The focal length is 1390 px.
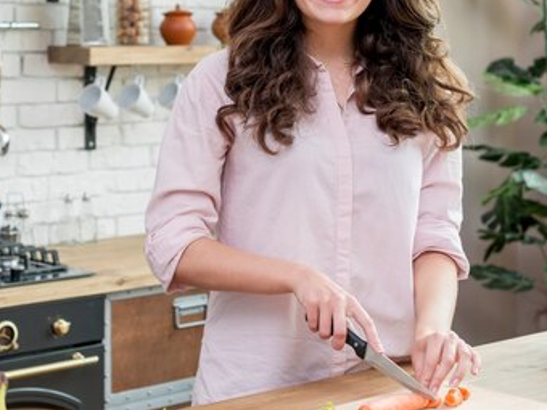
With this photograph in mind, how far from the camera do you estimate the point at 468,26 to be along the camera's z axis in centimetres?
502

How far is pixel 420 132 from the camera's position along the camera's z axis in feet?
8.31

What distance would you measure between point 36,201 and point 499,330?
192 cm

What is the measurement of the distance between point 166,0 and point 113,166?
58cm

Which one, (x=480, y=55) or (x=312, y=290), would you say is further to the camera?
(x=480, y=55)

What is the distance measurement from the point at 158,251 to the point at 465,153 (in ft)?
9.12

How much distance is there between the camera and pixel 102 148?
4.49 metres

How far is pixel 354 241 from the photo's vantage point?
2515 millimetres

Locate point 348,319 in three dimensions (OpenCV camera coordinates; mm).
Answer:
(126, 192, 2346)

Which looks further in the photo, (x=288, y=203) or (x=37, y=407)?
(x=37, y=407)

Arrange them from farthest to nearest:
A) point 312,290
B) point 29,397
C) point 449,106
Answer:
point 29,397, point 449,106, point 312,290

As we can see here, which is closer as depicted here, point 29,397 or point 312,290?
point 312,290

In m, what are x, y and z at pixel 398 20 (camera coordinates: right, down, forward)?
(0.23, -0.34, 2.59)

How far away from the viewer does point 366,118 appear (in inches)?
99.3

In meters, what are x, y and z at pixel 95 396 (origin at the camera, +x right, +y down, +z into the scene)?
(-0.48, 0.51, 3.76)

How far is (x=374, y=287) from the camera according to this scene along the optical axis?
100.0 inches

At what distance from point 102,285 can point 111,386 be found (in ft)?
0.96

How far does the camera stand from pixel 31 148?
4308mm

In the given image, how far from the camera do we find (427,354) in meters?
2.25

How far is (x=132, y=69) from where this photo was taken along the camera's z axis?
14.9ft

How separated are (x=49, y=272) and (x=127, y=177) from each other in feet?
2.82

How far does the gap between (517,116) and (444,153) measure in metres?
2.10

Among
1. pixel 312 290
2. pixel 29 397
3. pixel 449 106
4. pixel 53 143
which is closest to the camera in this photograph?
pixel 312 290
